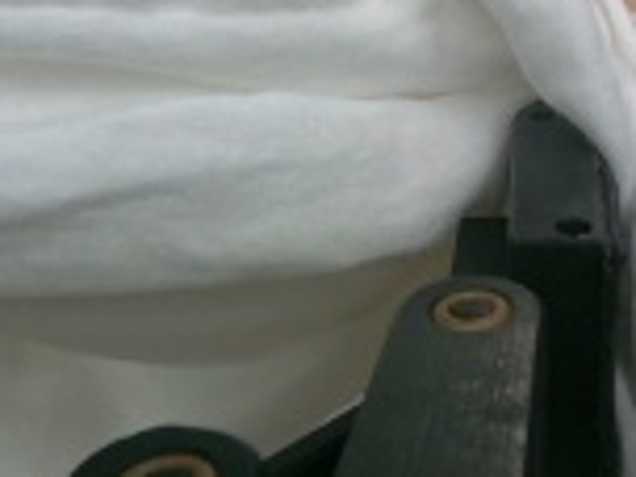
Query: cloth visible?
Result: Yes.
